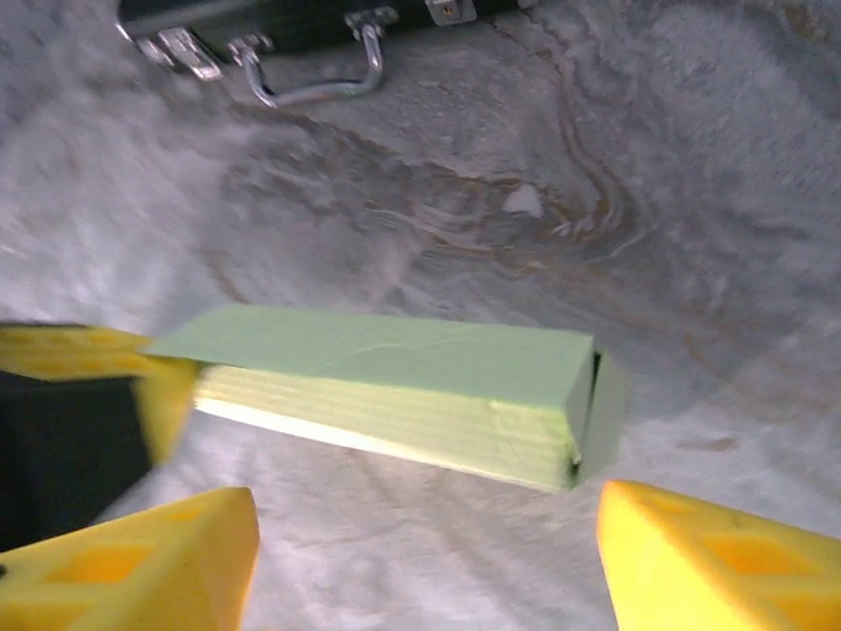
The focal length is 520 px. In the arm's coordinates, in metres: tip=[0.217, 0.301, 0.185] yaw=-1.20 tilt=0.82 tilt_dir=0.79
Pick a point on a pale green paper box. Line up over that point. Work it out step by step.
Pale green paper box: at (518, 404)
Spot straight below the gripper: (574, 481)
Offset right in the picture ≈ 0.011 m, after correcting for the viewing angle (in raw pixels, the point is left of the landing spot)
Offset up in the picture ≈ 0.020 m
Picture right, in the arm's axes = (cos(yaw), sin(yaw)) = (cos(-1.20), sin(-1.20)) = (0.362, -0.932)
Picture up, in the arm's axes = (-sin(yaw), cos(yaw)) = (0.932, 0.362)
Move = offset right · picture right + offset up · picture up = 0.011 · (0.362, -0.932) + 0.020 · (0.932, 0.362) = (0.023, -0.003) m
Goal = tip + move = (0.217, 0.301) + (0.023, -0.003) = (0.240, 0.298) m
Length of the move = √(0.023² + (-0.003)²) = 0.023 m
Lined up already (within 0.02 m)? 0.023 ≥ 0.02, so no
